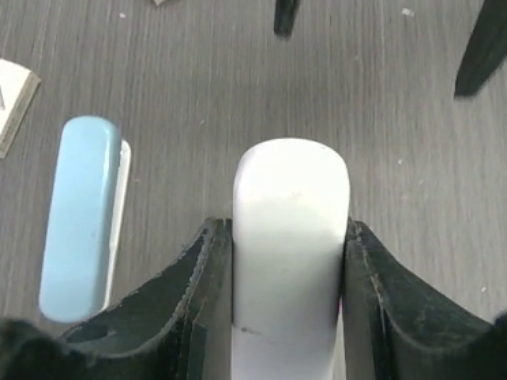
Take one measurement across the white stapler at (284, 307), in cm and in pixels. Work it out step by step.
Physical size ~ 2.6 cm
Edges: (234, 306), (339, 310)
Apparent size = sqrt((339 - 234)**2 + (310 - 306)**2) = 105 px
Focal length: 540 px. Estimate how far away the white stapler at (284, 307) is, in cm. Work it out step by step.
Depth = focal length * physical size / apparent size = 540 * 2.6 / 105 = 13.4 cm
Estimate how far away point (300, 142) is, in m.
0.133
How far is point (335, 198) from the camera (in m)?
0.125
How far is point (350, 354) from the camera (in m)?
0.125
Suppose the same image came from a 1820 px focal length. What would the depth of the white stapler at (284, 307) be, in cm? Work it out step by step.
Depth = focal length * physical size / apparent size = 1820 * 2.6 / 105 = 45.1 cm
